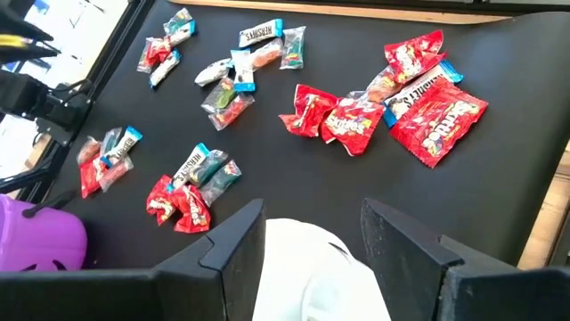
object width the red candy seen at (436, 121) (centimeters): 8
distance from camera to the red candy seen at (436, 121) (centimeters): 31
